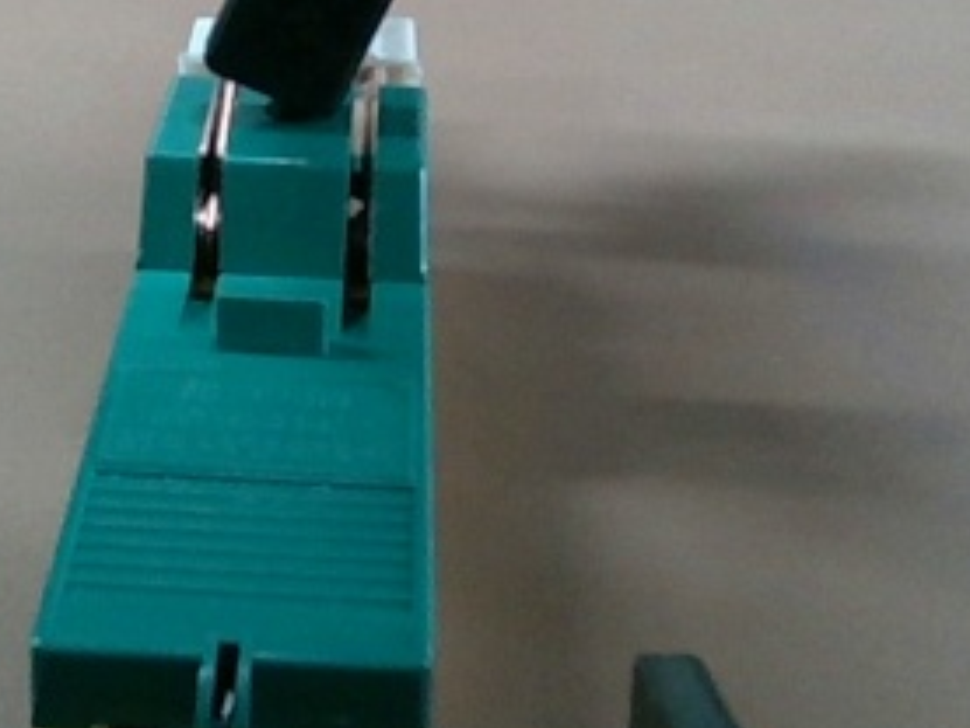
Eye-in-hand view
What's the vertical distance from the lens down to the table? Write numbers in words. Fourteen centimetres
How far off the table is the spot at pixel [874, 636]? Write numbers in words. Zero centimetres
